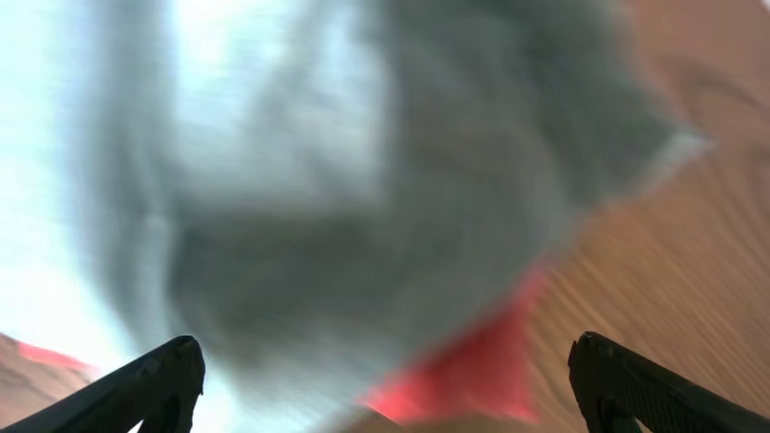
(1) Sideways, where's the garment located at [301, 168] compared to the fingertips? Answer in a sentence.
Solution: The lateral move that lines the hand up with the garment is 5.4 centimeters to the left.
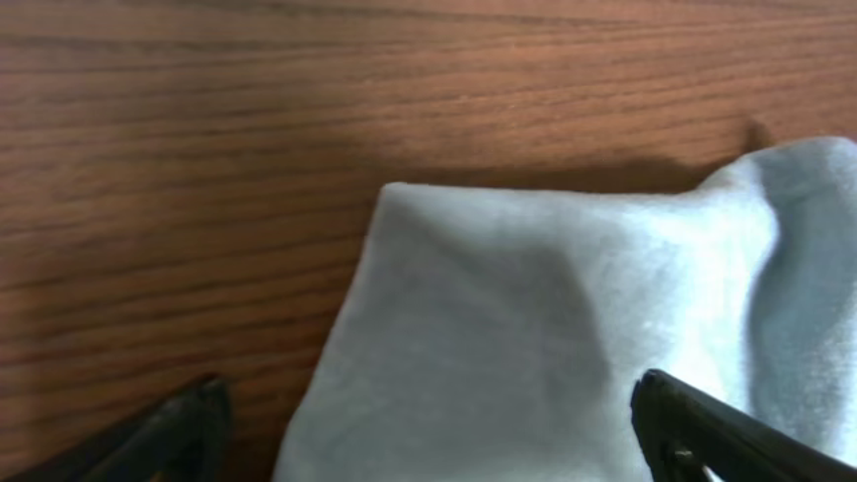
(2) Sideways, where's the cloth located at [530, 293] compared to the fingertips? Answer in a sentence.
Solution: The lateral move that lines the hand up with the cloth is 2.8 centimeters to the right.
